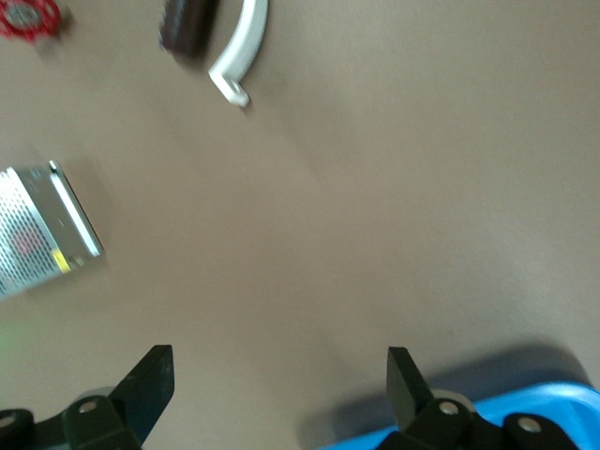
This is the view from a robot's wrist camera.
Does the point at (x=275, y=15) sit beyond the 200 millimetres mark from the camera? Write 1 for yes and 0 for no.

1

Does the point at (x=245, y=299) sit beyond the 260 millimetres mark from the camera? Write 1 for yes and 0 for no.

1

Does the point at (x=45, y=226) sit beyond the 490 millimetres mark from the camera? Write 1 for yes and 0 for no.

0

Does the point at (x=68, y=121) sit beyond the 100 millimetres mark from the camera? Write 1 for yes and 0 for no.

1

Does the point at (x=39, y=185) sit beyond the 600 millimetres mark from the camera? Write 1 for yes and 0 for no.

0

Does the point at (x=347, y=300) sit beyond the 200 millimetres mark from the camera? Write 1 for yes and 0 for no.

1

